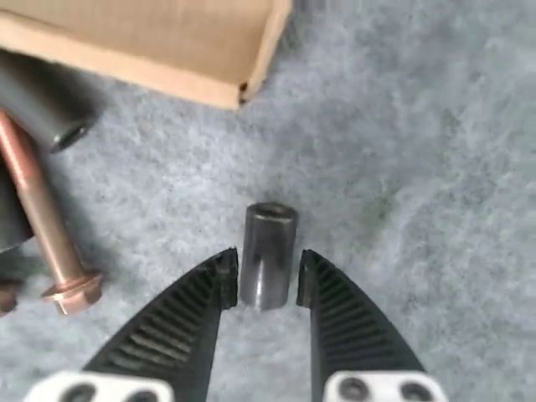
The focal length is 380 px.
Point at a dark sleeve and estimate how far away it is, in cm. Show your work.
Pixel: (268, 252)
Edge pixels: (242, 254), (292, 258)
Apparent size = √((292 - 242)² + (258 - 254)²) = 50 px
Physical size ≈ 1.7 cm
Depth = focal length · physical size / apparent size = 380 · 1.7 / 50 = 12.9 cm
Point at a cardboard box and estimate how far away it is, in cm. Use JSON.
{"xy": [168, 43], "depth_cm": 12.3}
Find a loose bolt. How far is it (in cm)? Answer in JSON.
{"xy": [42, 218], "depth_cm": 13.4}
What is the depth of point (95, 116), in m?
0.134
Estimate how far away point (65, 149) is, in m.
0.137
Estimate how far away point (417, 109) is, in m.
0.132
